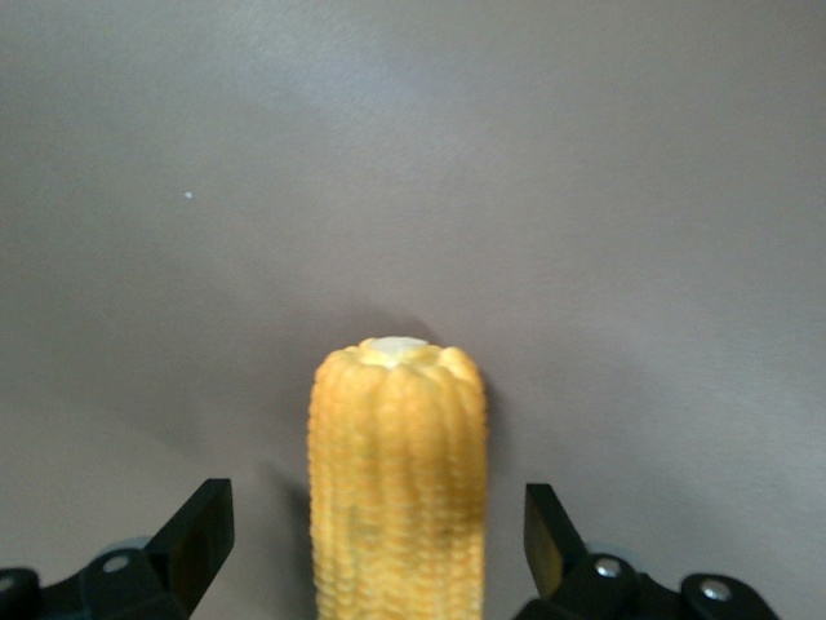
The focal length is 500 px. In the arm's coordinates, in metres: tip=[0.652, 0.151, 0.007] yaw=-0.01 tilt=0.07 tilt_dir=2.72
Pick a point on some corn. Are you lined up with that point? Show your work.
Corn: pixel (398, 479)
Where the gripper would land: (383, 493)
Offset right in the picture ~ 0.009 m
Offset up in the picture ~ 0.020 m
Picture right, in the arm's axes = (cos(yaw), sin(yaw)) = (cos(-0.01), sin(-0.01)) = (1.000, -0.010)
Picture up, in the arm's axes = (-sin(yaw), cos(yaw)) = (0.010, 1.000)
Move = offset right * picture right + offset up * picture up = 0.009 * (1.000, -0.010) + 0.020 * (0.010, 1.000) = (0.009, 0.020) m
Goal = tip + move = (0.652, 0.151) + (0.009, 0.020) = (0.661, 0.171) m
Distance to move = sqrt(0.009**2 + 0.020**2) = 0.022 m
Lined up (within 0.02 m)? 0.022 >= 0.02, so no
